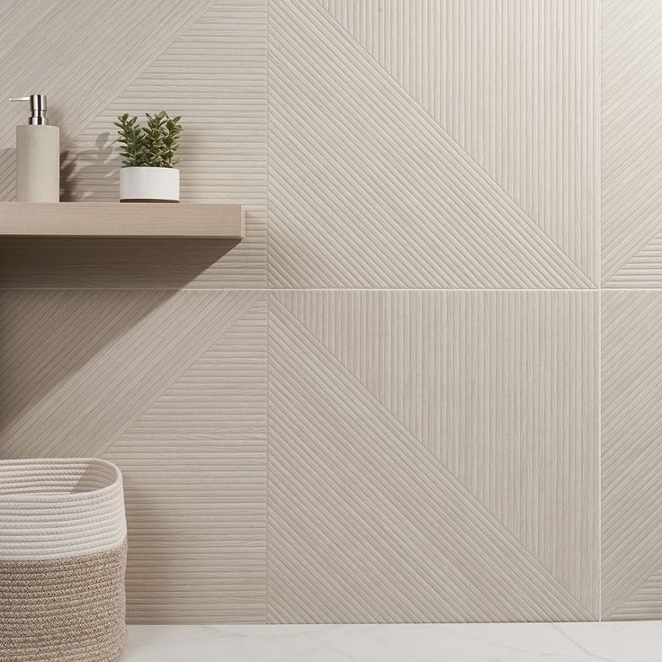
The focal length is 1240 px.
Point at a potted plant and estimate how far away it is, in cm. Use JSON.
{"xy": [148, 158], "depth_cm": 215.9}
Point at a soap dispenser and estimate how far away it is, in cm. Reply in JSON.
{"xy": [37, 155], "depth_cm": 213.9}
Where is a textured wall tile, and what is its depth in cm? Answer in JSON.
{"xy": [433, 456], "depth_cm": 225.7}
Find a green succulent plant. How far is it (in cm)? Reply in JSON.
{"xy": [148, 140], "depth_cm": 215.7}
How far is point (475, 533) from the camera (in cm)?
225.7
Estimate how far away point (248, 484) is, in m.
2.248
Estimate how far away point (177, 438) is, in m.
2.245
